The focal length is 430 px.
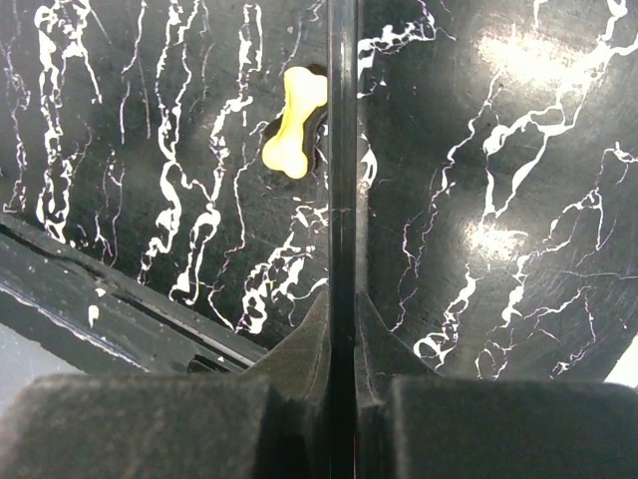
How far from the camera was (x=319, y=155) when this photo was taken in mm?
328

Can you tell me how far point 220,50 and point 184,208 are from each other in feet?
0.447

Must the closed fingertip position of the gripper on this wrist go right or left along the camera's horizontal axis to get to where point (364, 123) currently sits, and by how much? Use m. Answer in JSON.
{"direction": "right", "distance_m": 0.030}

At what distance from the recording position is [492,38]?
0.262m

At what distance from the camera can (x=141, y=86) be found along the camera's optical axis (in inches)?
14.60

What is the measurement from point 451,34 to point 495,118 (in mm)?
61

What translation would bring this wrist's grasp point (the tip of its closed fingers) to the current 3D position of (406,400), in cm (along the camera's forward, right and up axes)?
(-11.4, 0.4, 0.6)

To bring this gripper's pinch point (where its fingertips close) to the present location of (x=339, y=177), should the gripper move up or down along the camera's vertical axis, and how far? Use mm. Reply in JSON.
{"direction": "up", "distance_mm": 32}

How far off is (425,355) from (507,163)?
163mm

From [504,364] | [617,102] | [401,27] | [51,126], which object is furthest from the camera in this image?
[51,126]

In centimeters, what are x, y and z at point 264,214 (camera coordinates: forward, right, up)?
(36.2, -4.4, 2.1)

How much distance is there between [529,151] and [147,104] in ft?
0.998

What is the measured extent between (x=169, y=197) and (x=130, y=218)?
0.178 ft

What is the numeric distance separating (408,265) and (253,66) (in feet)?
0.623

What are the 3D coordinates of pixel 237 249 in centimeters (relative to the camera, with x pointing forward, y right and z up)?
(38.2, -7.0, -0.9)

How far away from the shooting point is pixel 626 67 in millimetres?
239

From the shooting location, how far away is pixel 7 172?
0.463 m

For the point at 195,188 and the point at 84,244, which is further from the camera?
the point at 84,244

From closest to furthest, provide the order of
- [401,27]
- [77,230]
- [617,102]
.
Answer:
[617,102], [401,27], [77,230]

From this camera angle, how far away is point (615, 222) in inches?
10.39

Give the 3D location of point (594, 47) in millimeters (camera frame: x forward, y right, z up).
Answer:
(243, 163, 113)

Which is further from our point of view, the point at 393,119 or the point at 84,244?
the point at 84,244

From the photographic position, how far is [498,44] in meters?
0.262

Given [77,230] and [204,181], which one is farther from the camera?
[77,230]

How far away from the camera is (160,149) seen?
38.2 cm

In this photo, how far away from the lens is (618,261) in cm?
26.9

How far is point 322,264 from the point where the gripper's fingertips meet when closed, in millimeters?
205
